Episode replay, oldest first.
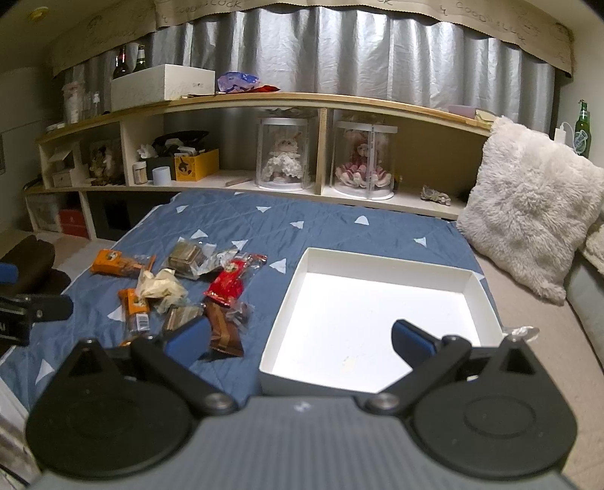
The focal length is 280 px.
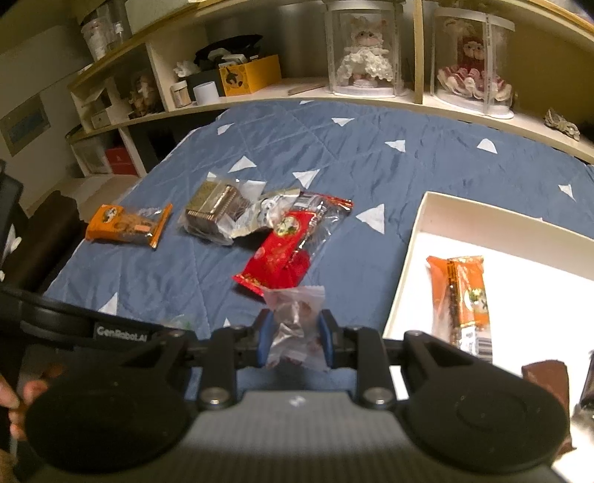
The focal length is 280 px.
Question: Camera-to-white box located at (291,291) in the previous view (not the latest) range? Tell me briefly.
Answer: Estimated at 0.424 m.

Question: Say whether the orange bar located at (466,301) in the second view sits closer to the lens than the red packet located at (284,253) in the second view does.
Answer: Yes

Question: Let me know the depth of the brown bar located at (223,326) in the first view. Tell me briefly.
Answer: The depth is 0.371 m.

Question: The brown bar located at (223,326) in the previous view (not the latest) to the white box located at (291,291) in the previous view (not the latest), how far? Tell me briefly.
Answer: The distance is about 0.116 m.

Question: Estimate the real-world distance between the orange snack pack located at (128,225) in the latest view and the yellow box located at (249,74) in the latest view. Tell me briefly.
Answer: Somewhere around 0.554 m.

